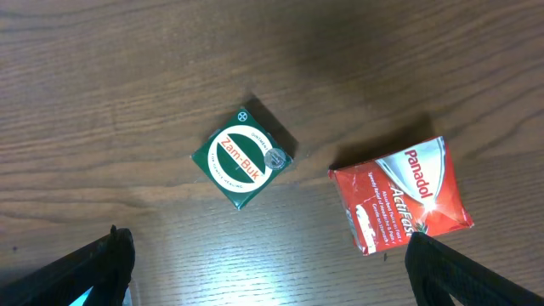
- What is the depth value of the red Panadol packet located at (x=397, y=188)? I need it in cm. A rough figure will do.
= 21
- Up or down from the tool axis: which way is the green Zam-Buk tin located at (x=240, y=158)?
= down
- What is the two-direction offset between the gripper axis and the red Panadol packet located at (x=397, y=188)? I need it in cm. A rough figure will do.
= right 10, down 4
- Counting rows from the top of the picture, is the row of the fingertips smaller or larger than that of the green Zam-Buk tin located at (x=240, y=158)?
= larger
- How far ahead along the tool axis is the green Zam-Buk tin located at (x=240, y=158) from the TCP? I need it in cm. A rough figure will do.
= 14
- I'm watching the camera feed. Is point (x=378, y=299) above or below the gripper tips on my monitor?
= below
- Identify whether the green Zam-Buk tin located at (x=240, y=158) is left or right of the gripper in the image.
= left
